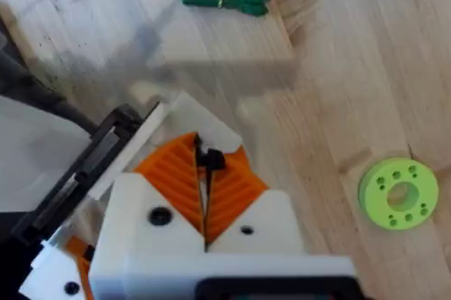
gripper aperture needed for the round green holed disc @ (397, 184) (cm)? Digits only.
9
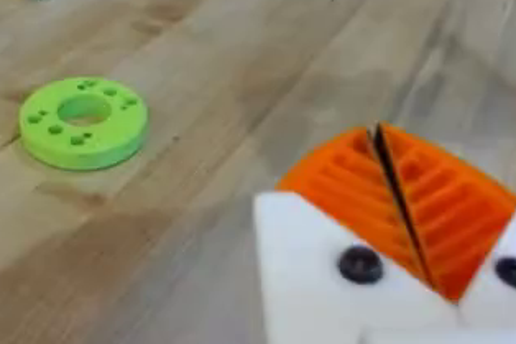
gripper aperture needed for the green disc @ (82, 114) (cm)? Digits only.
9
